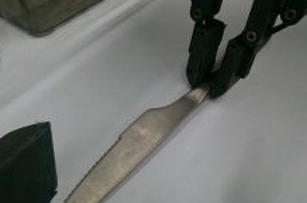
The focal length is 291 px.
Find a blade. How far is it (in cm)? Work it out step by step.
Pixel: (118, 159)
Opposite edges: (101, 159), (123, 181)
Span in pixels = sqrt((123 - 101)**2 + (181 - 159)**2) = 31 px
Actual span ~ 1.7 cm
Distance from the camera = focal length * actual span / span in pixels = 291 * 1.7 / 31 = 16.0 cm
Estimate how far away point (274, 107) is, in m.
0.192
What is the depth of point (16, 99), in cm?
17.3
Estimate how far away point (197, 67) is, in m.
0.182
